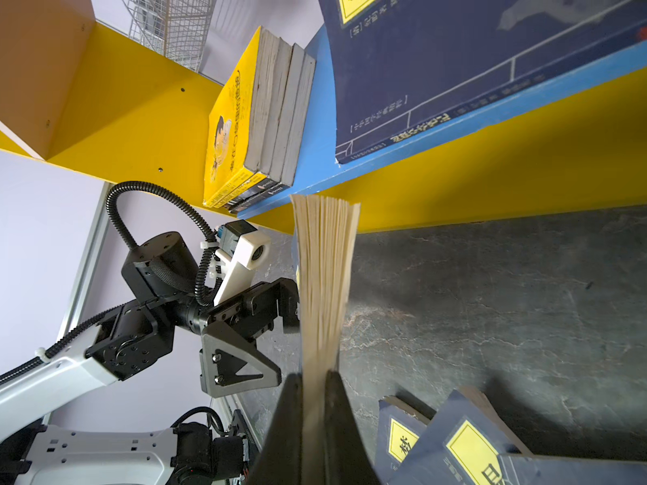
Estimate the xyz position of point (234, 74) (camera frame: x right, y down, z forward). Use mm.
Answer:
(-113, -201, 334)

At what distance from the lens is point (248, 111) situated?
0.268 meters

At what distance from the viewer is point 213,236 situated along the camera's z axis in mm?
275

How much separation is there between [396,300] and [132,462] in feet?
1.511

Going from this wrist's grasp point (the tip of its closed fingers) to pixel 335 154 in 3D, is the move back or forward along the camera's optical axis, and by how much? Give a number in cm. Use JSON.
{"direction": "forward", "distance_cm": 10.6}

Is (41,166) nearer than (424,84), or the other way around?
(424,84)

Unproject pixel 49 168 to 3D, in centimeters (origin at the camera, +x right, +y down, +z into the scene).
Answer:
(-64.1, -16.1, 59.9)

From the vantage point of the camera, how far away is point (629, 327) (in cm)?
17.4

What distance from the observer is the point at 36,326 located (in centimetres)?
59.7

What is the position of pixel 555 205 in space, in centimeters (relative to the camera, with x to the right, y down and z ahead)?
(17.2, -2.6, 21.1)

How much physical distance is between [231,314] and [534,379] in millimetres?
267

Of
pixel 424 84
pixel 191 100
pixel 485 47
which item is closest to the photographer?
pixel 485 47

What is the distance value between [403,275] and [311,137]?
0.178 meters

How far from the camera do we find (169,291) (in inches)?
12.11

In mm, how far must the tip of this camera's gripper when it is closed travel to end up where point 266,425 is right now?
507

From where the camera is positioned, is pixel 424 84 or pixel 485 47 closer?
pixel 485 47

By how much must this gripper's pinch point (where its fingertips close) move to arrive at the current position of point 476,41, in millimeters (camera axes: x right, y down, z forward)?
(73, -131, 25)

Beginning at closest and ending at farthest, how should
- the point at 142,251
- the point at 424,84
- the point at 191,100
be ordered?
the point at 424,84 → the point at 142,251 → the point at 191,100

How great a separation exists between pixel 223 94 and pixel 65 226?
0.555 metres

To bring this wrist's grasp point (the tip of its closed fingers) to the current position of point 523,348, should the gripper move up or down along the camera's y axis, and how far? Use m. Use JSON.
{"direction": "down", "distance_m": 0.027}

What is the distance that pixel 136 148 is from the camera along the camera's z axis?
1.256 ft

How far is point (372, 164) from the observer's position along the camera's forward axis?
18.6 centimetres

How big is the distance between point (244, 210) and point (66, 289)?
1.817 feet

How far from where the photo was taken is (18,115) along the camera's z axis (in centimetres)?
25.0

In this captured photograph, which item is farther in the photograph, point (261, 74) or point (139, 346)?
point (139, 346)

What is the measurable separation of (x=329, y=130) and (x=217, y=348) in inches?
8.31

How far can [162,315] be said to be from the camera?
0.325 meters
